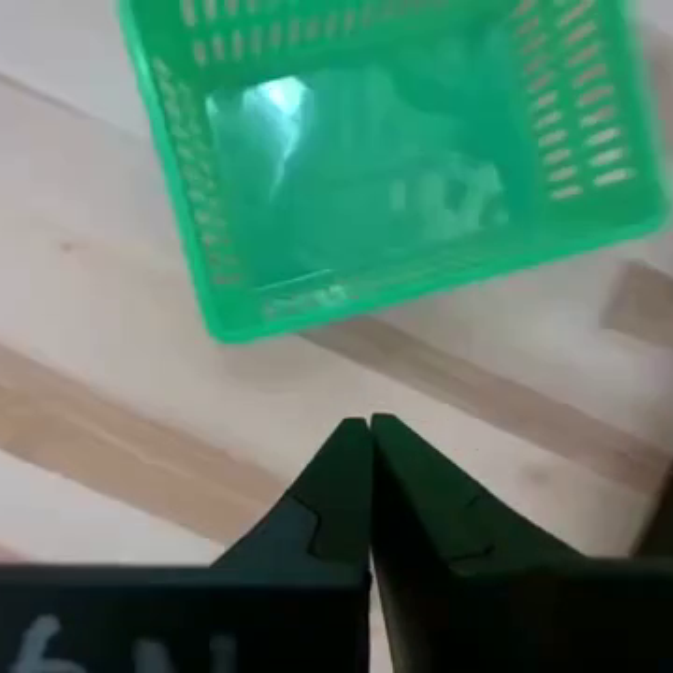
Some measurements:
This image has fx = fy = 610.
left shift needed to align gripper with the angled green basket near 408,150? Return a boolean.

False

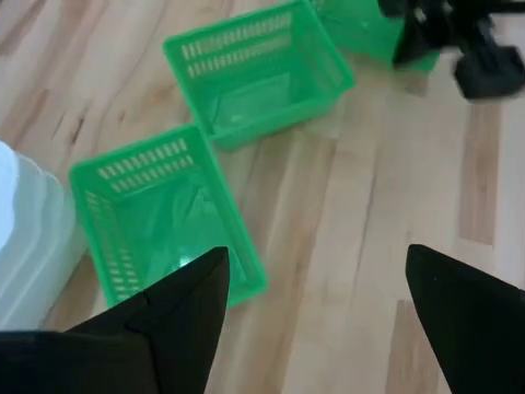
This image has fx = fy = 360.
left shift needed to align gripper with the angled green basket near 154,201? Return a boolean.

True

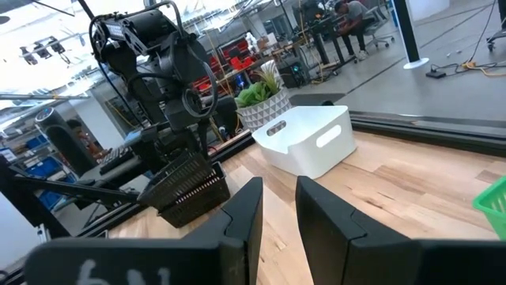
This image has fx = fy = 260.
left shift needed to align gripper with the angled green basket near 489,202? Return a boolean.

False

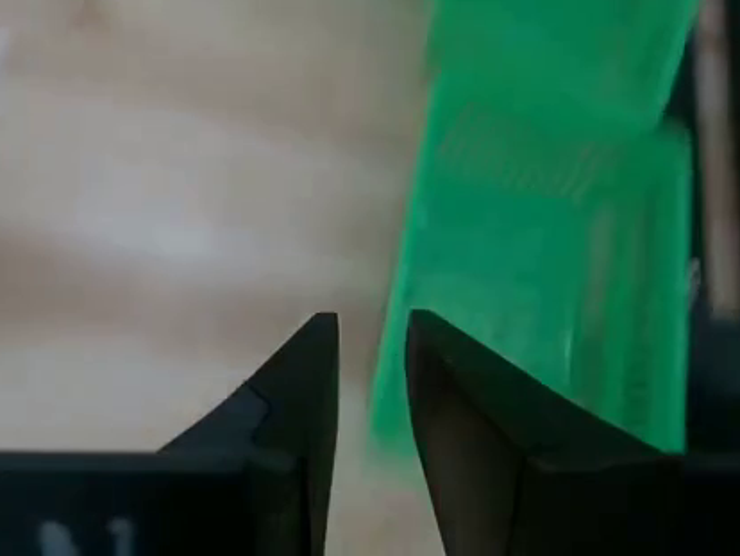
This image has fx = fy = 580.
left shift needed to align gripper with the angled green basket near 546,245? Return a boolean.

False

